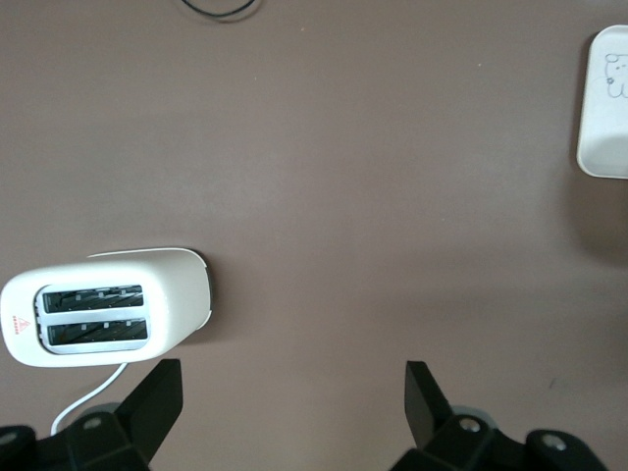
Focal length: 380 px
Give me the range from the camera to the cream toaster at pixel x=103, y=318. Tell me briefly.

Maybe 0.492 m.

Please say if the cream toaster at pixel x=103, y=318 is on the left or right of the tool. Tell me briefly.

Left, as far as I can tell.

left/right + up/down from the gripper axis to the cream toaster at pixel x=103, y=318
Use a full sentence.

Move the gripper 0.268 m to the left and 0.069 m down.

